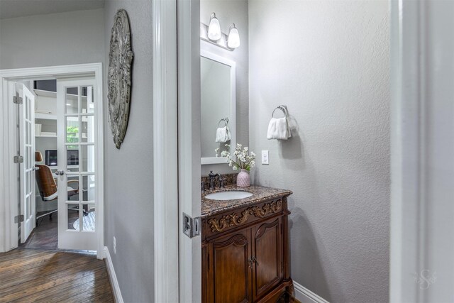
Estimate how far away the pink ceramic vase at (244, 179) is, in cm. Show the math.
Edge pixels: (243, 169), (243, 187)
Actual span ≈ 16.7 cm
Span in the image = 187 - 169 = 18 px
Focal length ≈ 210 px
Depth = focal length · actual span / span in the image = 210 · 16.7 / 18 = 194.8 cm
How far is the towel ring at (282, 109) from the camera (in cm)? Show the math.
Edge pixels: (271, 112), (288, 112)
Actual span ≈ 14.7 cm
Span in the image = 288 - 271 = 17 px
Depth = focal length · actual span / span in the image = 210 · 14.7 / 17 = 181.6 cm
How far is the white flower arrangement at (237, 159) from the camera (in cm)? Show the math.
Edge pixels: (225, 144), (252, 168)
Actual span ≈ 33.7 cm
Span in the image = √((252 - 225)² + (168 - 144)²) = 36 px
Depth = focal length · actual span / span in the image = 210 · 33.7 / 36 = 196.6 cm
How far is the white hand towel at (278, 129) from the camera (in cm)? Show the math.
Edge pixels: (267, 130), (290, 130)
Actual span ≈ 19.6 cm
Span in the image = 290 - 267 = 23 px
Depth = focal length · actual span / span in the image = 210 · 19.6 / 23 = 179.0 cm
